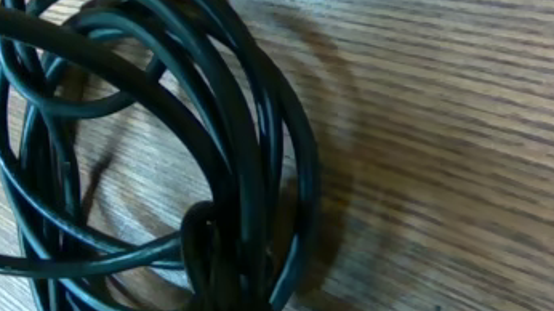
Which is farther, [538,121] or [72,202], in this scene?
[72,202]

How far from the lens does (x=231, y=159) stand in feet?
0.376

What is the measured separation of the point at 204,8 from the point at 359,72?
0.136ft

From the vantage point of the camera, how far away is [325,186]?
13.8 cm

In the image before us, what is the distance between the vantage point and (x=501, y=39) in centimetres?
11.3

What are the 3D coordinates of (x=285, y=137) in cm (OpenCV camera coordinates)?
(0.2, -0.5, 14.1)

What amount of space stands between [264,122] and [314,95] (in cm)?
1.8

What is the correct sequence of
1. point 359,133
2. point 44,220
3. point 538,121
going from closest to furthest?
1. point 538,121
2. point 359,133
3. point 44,220

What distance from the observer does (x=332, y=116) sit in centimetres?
13.5

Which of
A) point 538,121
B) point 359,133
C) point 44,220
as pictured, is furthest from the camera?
point 44,220

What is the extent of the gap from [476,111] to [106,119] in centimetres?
12.1

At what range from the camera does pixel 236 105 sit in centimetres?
11.2

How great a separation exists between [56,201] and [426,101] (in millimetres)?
123

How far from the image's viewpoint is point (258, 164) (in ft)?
0.369

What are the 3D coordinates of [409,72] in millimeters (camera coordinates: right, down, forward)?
(31, -19, 124)

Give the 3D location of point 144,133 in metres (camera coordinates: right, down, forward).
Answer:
(-0.044, -0.007, 0.171)

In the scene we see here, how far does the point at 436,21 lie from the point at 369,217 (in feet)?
0.161

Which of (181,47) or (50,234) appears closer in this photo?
(181,47)

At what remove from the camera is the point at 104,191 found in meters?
0.184

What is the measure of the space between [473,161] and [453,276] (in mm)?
27

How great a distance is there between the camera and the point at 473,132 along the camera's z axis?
11.8cm

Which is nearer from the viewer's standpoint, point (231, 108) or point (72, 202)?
point (231, 108)

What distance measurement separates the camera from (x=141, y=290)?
0.582 feet
